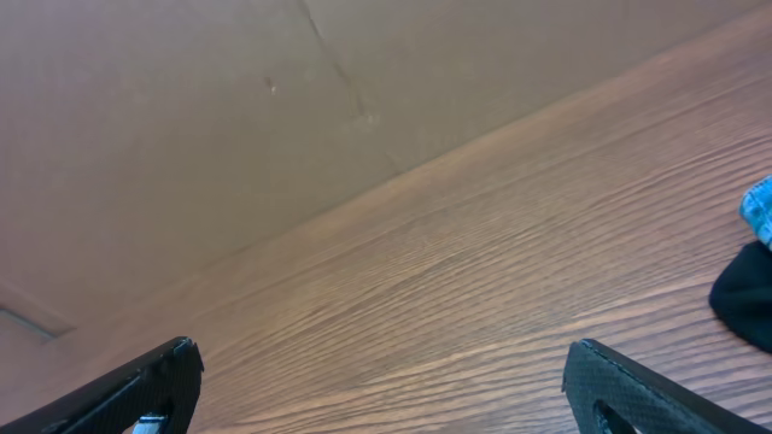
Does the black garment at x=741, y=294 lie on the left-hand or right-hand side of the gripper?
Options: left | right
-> right
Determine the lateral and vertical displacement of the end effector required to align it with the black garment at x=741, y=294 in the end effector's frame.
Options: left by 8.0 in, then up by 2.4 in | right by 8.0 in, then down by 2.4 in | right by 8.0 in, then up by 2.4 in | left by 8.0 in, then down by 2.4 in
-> right by 8.0 in, then down by 2.4 in
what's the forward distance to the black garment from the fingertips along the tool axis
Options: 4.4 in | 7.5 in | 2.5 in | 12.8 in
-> 4.4 in
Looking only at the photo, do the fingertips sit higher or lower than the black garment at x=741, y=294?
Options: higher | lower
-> lower
